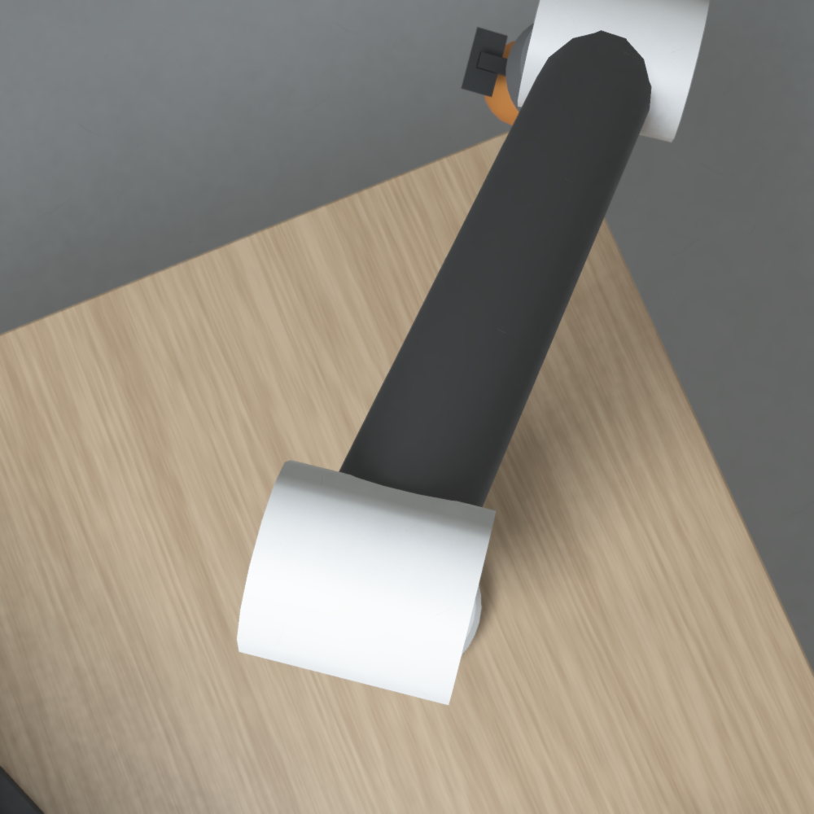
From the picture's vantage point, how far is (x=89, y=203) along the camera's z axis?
2.194 metres

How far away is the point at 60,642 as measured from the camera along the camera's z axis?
1248 mm

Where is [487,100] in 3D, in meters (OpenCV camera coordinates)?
(0.055, -0.207, 1.187)

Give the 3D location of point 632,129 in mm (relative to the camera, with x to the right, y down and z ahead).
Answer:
(117, -144, 912)

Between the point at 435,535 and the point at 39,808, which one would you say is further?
the point at 39,808

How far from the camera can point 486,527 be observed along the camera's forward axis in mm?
700

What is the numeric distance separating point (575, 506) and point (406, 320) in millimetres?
184

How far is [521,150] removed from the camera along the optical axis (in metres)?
0.870

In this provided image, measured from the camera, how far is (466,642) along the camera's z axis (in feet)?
3.978

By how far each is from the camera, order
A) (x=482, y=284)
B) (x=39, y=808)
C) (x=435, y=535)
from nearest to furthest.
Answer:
(x=435, y=535) → (x=482, y=284) → (x=39, y=808)

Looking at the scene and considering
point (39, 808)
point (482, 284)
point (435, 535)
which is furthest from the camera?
point (39, 808)

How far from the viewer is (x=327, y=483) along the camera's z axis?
70.7 cm

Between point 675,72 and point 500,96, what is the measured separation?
25.5cm

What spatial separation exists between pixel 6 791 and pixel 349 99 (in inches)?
47.78

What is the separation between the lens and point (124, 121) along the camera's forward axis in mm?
2216

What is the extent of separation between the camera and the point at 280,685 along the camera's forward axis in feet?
4.071

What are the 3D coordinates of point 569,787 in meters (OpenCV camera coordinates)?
(0.113, 0.265, 1.225)

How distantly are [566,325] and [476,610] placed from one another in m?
0.225

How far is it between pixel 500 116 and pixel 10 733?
549 millimetres

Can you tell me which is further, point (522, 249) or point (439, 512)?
point (522, 249)

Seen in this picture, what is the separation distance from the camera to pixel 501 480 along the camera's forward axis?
126.9cm

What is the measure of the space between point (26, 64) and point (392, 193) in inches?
42.13
